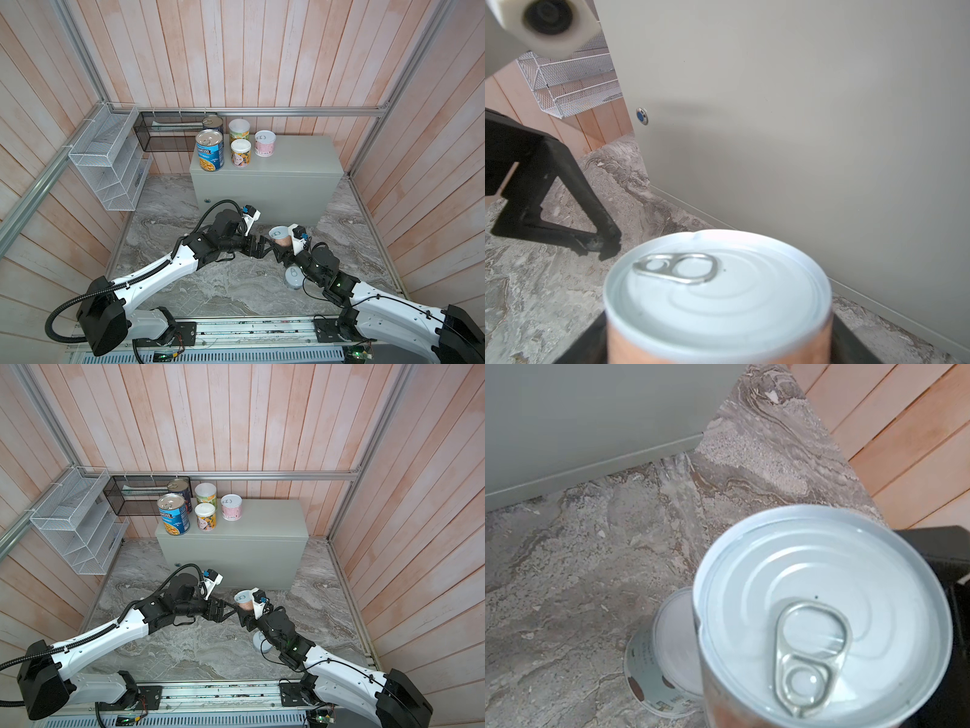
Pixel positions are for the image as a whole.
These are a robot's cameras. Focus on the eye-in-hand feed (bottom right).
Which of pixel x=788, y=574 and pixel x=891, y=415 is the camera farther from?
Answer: Pixel x=891, y=415.
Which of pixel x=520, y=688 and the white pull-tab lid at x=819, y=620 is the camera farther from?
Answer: Pixel x=520, y=688.
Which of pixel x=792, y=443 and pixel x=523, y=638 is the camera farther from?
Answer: Pixel x=792, y=443.
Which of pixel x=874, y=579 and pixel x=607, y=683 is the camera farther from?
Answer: Pixel x=607, y=683.
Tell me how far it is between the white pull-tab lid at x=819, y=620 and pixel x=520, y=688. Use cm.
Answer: 22.1 cm or so.
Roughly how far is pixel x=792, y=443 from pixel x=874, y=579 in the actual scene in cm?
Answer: Close to 42.6 cm.
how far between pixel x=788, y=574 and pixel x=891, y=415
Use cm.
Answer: About 56.2 cm.
